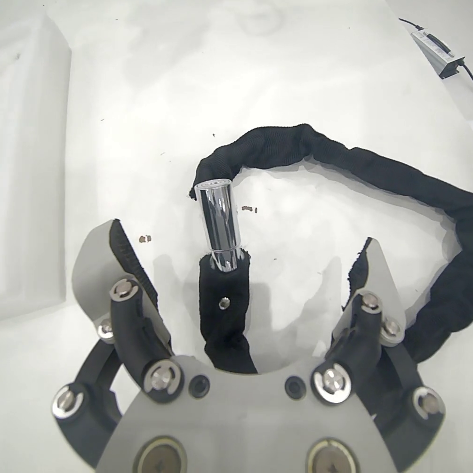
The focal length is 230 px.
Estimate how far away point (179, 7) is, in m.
0.27
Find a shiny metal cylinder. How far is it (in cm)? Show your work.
Pixel: (213, 194)
Edges: (204, 228), (237, 222)
Size in the image = sqrt((237 - 204)^2 + (228 - 222)^2) = 34 px
Actual size ≈ 1.7 cm
Depth = focal length * actual size / size in the image = 230 * 1.7 / 34 = 11.5 cm
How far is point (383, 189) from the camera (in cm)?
16.2
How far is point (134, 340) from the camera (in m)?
0.07
